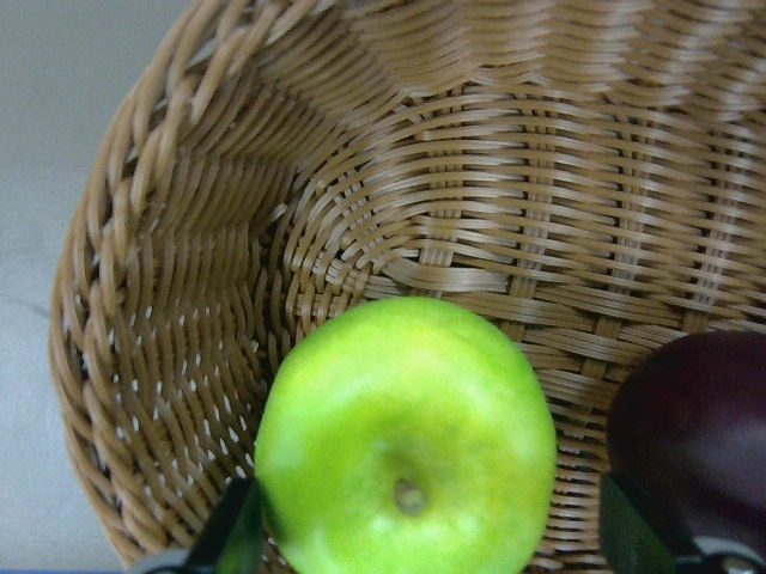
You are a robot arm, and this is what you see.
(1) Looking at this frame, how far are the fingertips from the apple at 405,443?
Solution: 3.4 centimetres
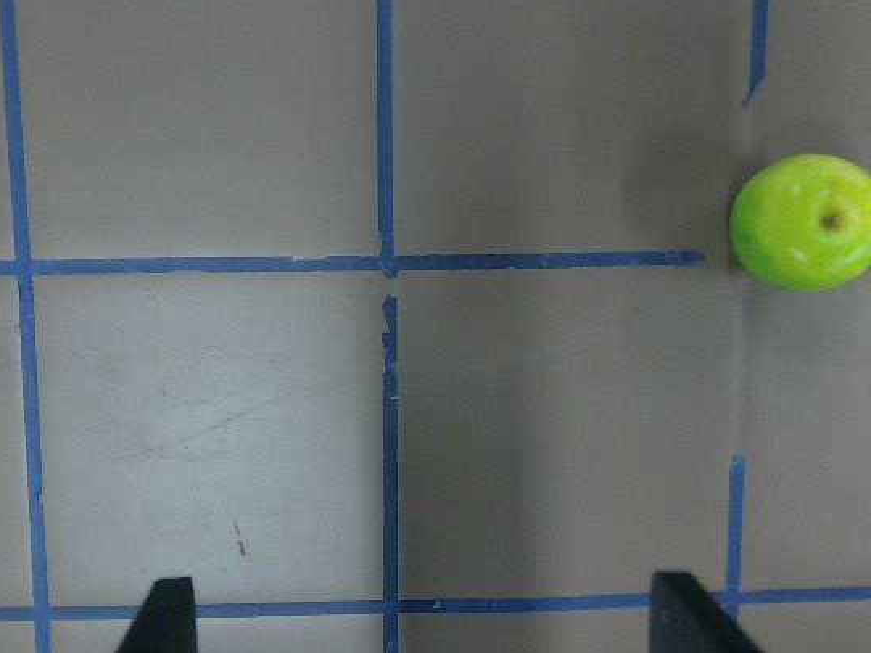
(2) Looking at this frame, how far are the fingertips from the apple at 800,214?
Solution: 39.5 centimetres
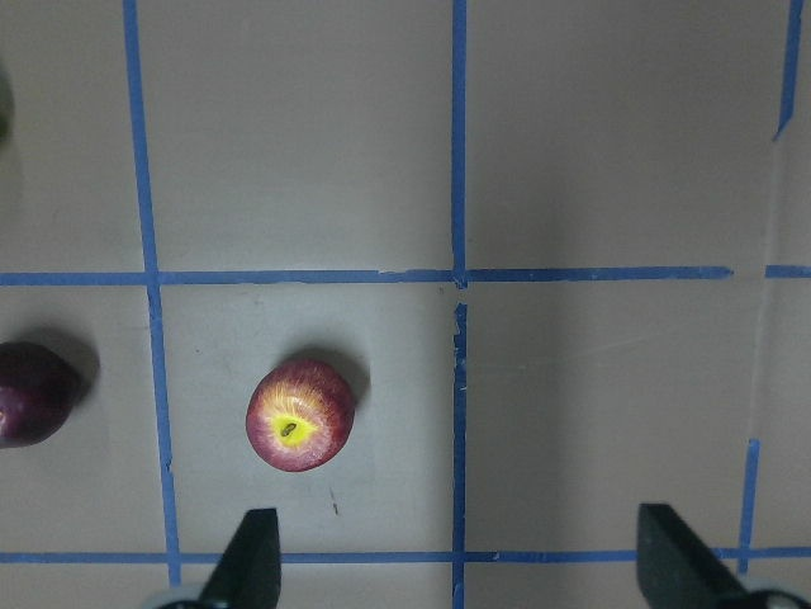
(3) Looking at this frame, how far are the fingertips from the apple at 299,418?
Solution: 27.4 centimetres
